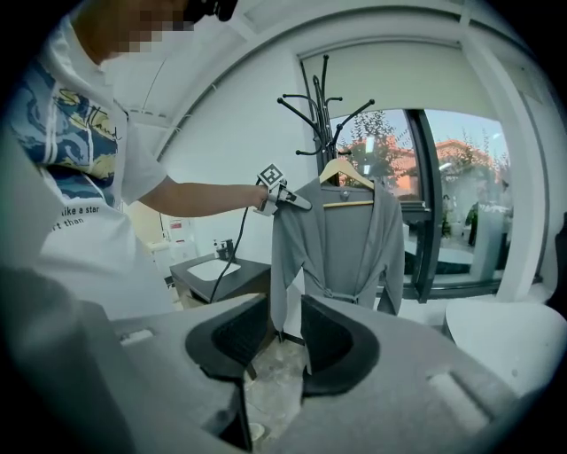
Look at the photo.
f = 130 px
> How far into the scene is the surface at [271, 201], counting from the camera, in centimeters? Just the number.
40.7
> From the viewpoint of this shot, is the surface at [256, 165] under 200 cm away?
Yes
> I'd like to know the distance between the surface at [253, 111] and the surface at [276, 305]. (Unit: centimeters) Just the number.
127.1
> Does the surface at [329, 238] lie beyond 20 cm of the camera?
Yes
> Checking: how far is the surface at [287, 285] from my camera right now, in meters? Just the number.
0.473
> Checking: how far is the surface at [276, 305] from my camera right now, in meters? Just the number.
0.458
